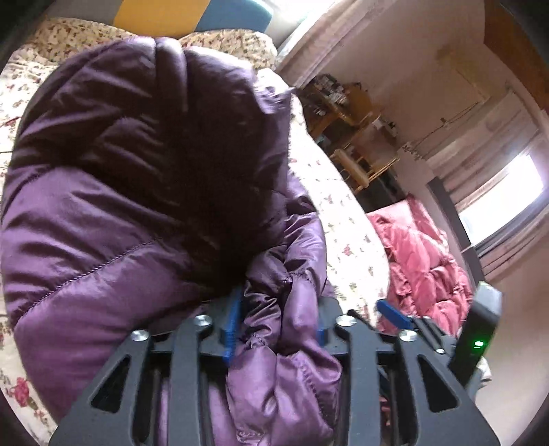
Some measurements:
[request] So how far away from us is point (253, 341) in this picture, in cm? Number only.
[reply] 7.6
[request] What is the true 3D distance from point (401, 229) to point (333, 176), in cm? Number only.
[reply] 44.0
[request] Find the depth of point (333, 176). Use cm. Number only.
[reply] 53.7
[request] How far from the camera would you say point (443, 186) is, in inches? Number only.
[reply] 73.1
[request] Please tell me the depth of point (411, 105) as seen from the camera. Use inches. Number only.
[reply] 73.6
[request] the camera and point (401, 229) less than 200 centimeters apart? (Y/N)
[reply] Y
